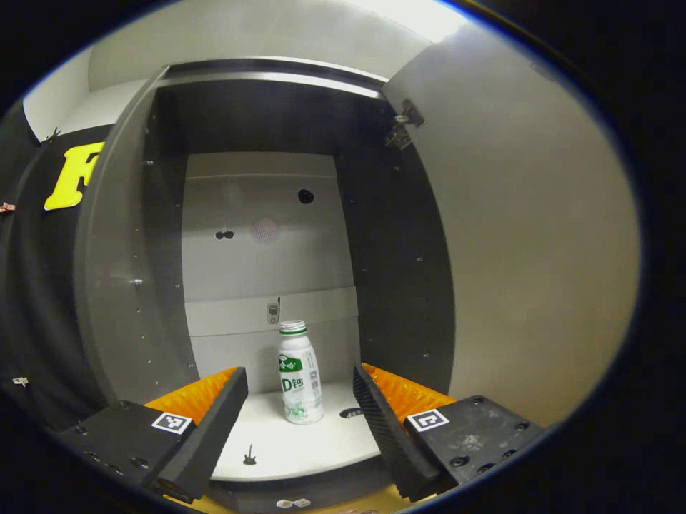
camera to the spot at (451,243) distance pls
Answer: Maybe 24.7 cm.
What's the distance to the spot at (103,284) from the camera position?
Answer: It's roughly 10.2 cm from the lens.
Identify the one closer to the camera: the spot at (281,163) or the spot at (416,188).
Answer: The spot at (416,188), I think.
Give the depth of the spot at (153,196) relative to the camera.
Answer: About 22.1 cm from the camera.
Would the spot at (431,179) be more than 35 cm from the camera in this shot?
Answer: no
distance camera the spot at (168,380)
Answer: I'd say 18.9 cm.
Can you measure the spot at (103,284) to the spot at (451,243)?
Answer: Looks like 34.7 cm.
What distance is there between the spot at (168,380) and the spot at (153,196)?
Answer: The distance is about 28.9 cm.
